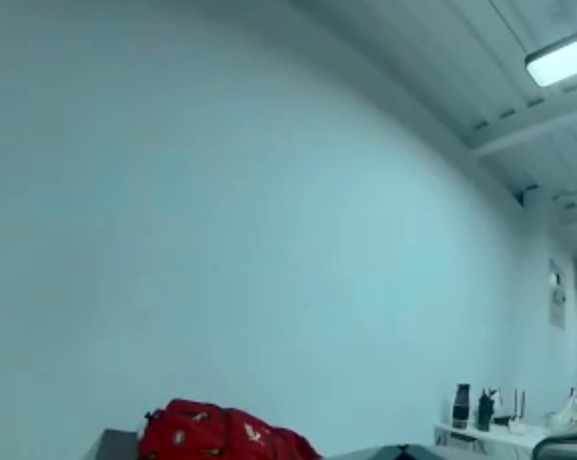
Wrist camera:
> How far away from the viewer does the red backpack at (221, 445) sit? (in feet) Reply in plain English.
Its depth is about 2.0 ft.
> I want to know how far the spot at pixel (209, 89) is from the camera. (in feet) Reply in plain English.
It's roughly 4.0 ft from the lens.
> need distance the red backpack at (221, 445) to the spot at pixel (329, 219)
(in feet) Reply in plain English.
It's about 3.1 ft.
